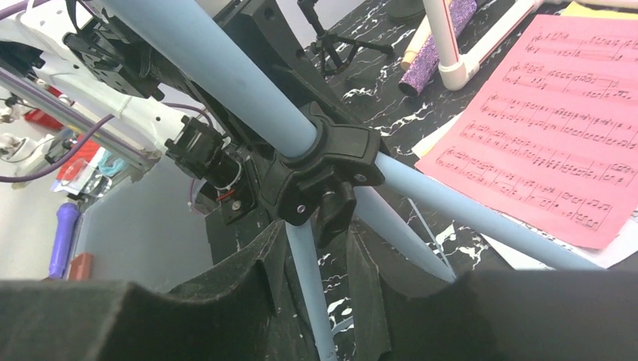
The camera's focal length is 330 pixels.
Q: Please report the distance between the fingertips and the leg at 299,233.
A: 1.3 cm
